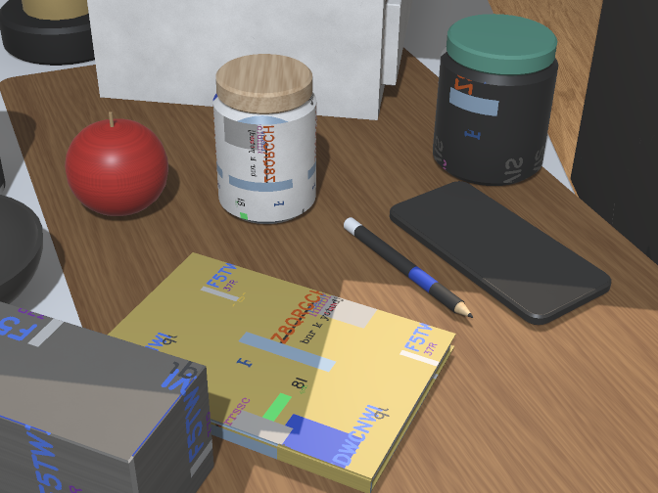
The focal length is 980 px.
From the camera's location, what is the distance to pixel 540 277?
622mm

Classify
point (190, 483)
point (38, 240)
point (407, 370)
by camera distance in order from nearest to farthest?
point (190, 483) → point (407, 370) → point (38, 240)

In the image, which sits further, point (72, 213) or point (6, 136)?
point (6, 136)

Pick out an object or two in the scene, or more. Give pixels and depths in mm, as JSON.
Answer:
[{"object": "book", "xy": [294, 366], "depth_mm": 547}, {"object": "jar", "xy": [494, 99], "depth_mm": 679}, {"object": "pen", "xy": [407, 267], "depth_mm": 628}]

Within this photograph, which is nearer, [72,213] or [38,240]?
[38,240]

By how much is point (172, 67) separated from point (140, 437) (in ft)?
1.482

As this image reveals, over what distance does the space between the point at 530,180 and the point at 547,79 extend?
84mm

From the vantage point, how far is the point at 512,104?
68.1 centimetres

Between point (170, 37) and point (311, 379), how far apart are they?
0.369m

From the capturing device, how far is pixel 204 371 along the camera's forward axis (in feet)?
1.505

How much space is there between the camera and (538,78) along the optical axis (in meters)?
0.678

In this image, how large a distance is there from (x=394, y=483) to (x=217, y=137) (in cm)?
27.5

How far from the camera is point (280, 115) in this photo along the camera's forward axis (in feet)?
2.073

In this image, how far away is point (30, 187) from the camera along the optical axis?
2.350 feet

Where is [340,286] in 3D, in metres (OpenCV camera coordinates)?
(0.007, 0.025, 0.625)

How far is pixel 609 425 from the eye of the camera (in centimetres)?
52.7

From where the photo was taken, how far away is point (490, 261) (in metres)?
0.635

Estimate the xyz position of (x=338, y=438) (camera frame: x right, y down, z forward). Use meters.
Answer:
(0.005, 0.099, 0.503)
